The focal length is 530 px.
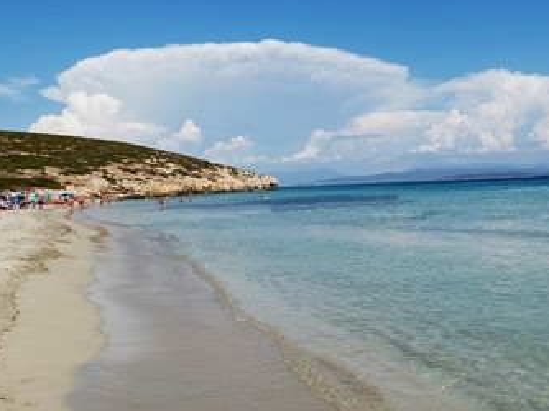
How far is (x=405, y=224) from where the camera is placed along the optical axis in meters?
41.6

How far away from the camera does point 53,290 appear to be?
18017mm

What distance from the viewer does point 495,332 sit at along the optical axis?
1125cm

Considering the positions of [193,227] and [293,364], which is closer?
[293,364]

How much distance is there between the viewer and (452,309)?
1349cm

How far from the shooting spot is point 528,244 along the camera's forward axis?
1006 inches

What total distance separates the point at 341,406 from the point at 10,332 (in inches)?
308

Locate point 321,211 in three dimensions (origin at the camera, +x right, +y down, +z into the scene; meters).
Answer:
(6.14, 0.73, 66.81)

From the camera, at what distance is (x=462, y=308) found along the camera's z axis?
1358cm

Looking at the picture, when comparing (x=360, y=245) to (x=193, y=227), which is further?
(x=193, y=227)

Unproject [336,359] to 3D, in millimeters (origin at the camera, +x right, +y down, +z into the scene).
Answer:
(1248, 2987, 10455)

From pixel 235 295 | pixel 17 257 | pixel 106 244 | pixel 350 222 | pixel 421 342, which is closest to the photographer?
pixel 421 342

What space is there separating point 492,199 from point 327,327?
69.1 meters

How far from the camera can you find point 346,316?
13.8 meters

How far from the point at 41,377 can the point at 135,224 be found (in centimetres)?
4280

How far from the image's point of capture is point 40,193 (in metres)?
85.3

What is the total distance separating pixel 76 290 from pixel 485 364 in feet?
44.2

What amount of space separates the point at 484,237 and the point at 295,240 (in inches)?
446

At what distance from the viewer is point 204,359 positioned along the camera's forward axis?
10726 mm

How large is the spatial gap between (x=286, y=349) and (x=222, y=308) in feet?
15.4

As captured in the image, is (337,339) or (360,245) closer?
(337,339)

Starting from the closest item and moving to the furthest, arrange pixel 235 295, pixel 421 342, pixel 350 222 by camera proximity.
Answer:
1. pixel 421 342
2. pixel 235 295
3. pixel 350 222

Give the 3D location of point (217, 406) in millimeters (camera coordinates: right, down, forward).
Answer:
(-777, 2968, 8262)
